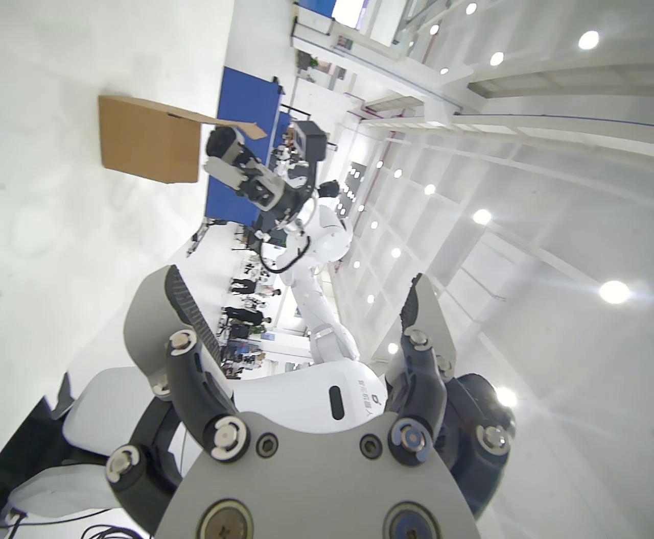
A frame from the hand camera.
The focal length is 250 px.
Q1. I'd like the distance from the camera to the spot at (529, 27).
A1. 3.54 m.

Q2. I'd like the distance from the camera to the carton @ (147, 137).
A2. 0.27 m.

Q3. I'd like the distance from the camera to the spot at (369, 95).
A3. 7.48 m.

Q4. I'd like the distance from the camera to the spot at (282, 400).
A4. 0.47 m.

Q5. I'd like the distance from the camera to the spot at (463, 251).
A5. 5.14 m.

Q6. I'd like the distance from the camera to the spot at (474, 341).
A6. 4.34 m.

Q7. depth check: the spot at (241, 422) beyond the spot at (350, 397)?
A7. Nope.

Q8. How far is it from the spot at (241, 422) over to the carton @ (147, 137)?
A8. 0.34 m.

